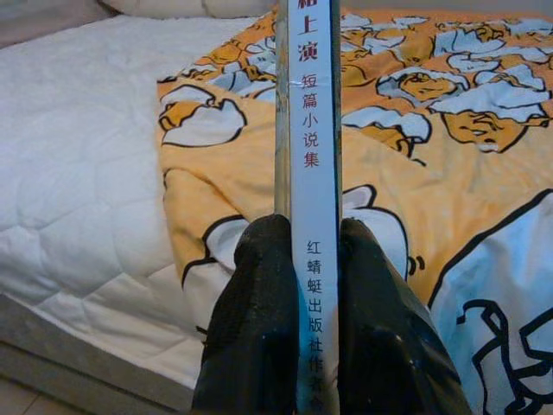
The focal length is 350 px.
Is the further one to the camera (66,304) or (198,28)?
(198,28)

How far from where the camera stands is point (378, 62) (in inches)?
29.22

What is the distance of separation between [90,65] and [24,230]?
2.004ft

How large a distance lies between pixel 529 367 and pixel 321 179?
276mm

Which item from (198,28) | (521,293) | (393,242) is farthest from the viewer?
(198,28)

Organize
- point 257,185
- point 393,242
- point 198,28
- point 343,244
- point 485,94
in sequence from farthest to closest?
point 198,28 → point 485,94 → point 257,185 → point 393,242 → point 343,244

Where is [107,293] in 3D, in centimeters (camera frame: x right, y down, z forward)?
(-20.1, 9.9, 41.0)

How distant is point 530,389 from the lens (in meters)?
0.252

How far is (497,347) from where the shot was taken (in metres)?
0.266

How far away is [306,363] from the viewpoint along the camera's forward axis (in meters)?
0.072

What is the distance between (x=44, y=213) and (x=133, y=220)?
0.137 meters

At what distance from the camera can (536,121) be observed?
0.518m

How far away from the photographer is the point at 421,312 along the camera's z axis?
65 millimetres

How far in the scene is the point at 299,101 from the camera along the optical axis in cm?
7.7

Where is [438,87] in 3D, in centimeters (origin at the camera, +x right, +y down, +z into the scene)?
(29.6, -22.5, 64.4)

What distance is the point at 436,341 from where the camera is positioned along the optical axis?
0.204 ft

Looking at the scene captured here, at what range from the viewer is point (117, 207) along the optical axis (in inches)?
17.32

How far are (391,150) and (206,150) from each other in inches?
9.44

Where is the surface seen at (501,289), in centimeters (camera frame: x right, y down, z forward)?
(17.0, 6.1, 26.6)

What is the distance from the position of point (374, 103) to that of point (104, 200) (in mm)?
447

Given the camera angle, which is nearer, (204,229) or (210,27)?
(204,229)

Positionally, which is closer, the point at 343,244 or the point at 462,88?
the point at 343,244
